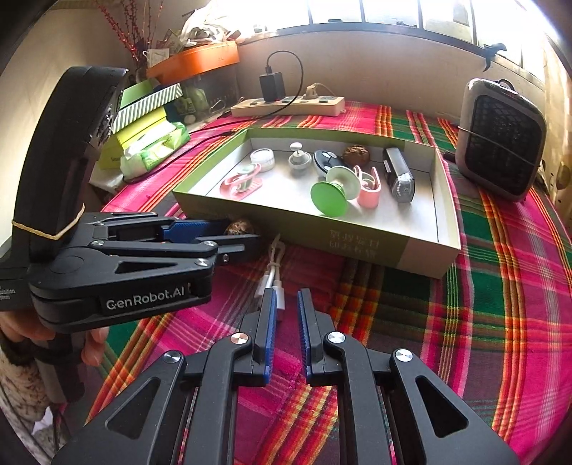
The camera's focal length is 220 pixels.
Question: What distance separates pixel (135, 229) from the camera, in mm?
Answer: roughly 128mm

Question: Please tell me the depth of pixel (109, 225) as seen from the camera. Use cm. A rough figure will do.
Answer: roughly 11cm

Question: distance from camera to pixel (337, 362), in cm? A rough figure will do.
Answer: roughly 7cm

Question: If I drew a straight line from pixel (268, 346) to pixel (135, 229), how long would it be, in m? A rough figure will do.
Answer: roughly 0.12m

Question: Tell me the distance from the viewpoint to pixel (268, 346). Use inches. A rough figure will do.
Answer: roughly 3in

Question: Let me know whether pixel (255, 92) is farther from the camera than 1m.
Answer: no

